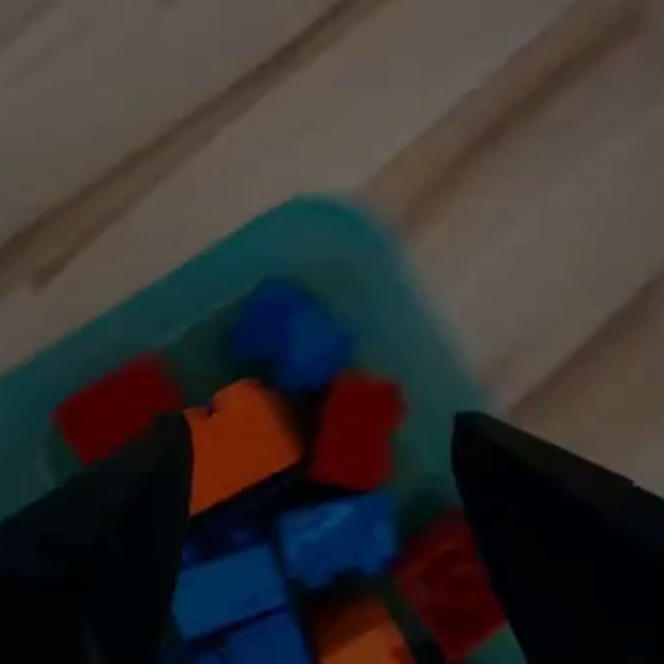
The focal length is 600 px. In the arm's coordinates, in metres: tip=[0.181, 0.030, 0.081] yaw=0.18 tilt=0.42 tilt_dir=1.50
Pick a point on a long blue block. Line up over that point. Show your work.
Long blue block: at (231, 589)
Spot straight below the gripper: (294, 419)
Offset right in the image: about -0.016 m
Offset up in the image: about -0.049 m
Image right, in the arm's axes = (cos(yaw), sin(yaw)) = (cos(0.18), sin(0.18)) = (0.984, 0.179)
Image up, in the arm's axes = (-sin(yaw), cos(yaw)) = (-0.179, 0.984)
Move = offset right * image right + offset up * image up = -0.016 * (0.984, 0.179) + (-0.049) * (-0.179, 0.984) = (-0.007, -0.051) m
Target = tip + move = (0.181, 0.030) + (-0.007, -0.051) = (0.174, -0.021) m
Distance to move = sqrt((-0.007)^2 + (-0.051)^2) = 0.051 m
Lined up already (within 0.02 m)? 0.051 >= 0.02, so no
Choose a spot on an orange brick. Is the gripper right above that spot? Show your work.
Orange brick: at (244, 436)
Spot straight below the gripper: (294, 419)
Offset right in the image: about -0.014 m
Offset up in the image: about -0.004 m
Image right, in the arm's axes = (cos(yaw), sin(yaw)) = (cos(0.18), sin(0.18)) = (0.984, 0.179)
Image up, in the arm's axes = (-sin(yaw), cos(yaw)) = (-0.179, 0.984)
Move = offset right * image right + offset up * image up = -0.014 * (0.984, 0.179) + (-0.004) * (-0.179, 0.984) = (-0.013, -0.006) m
Target = tip + move = (0.181, 0.030) + (-0.013, -0.006) = (0.168, 0.024) m
Distance to move = sqrt((-0.013)^2 + (-0.006)^2) = 0.014 m
Lined up (within 0.02 m)? 0.014 < 0.02, so yes
